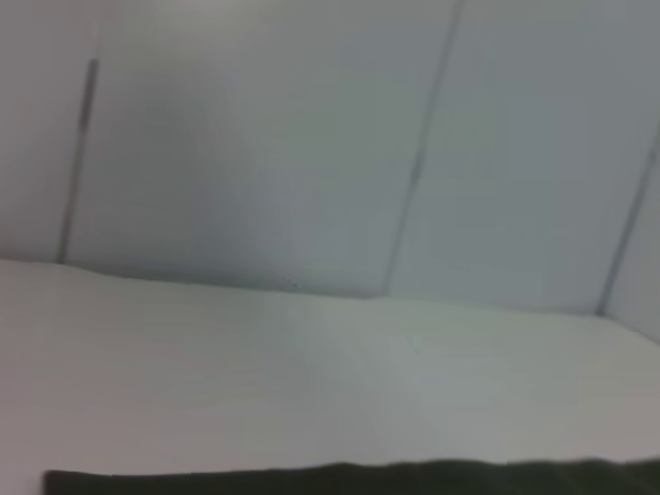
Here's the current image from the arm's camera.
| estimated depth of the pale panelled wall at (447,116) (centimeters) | 93.2 |
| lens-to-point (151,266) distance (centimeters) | 84.5 |
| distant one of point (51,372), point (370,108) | point (370,108) |
